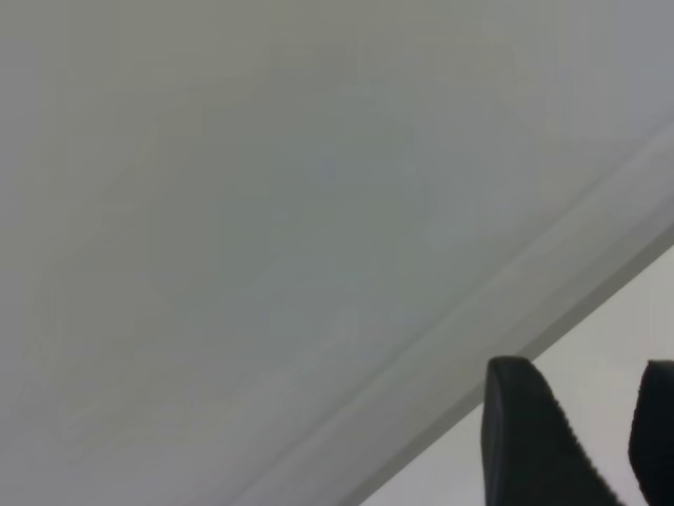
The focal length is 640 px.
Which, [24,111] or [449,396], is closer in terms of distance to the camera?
[24,111]

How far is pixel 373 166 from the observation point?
42.9 cm

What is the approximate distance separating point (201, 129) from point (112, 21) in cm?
7.1

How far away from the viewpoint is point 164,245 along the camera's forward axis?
0.383 metres

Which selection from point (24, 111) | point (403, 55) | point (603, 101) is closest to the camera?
point (24, 111)

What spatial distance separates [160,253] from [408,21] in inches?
7.94

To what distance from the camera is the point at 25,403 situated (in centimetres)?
39.5

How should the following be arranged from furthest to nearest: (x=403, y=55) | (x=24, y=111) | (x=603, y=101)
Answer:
(x=603, y=101) > (x=403, y=55) > (x=24, y=111)

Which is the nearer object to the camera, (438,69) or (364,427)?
(438,69)

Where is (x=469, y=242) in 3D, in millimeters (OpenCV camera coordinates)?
(101, -15, 523)

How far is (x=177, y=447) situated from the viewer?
480mm

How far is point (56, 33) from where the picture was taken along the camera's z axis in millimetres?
299

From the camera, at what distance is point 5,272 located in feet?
1.140

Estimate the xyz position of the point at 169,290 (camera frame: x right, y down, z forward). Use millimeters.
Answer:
(-109, 18, 402)

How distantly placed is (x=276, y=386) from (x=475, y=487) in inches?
6.68

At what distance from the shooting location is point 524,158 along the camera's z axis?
1.655ft

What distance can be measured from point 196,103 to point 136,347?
0.534 ft

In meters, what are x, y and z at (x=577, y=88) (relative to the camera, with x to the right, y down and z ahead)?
(0.177, -0.131, 0.493)

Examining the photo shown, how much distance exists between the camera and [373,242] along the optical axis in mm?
467

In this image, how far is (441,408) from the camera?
552mm

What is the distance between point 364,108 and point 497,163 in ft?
0.455

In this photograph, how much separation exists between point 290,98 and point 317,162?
0.157 feet
